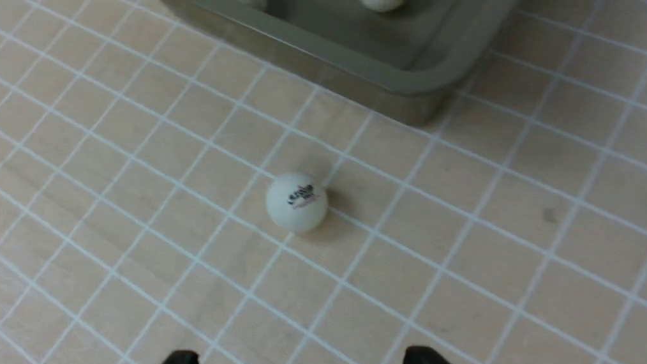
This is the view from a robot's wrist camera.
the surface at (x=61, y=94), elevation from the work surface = 0.0 cm.
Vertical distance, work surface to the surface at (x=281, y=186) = 3.7 cm.
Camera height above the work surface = 35.2 cm.
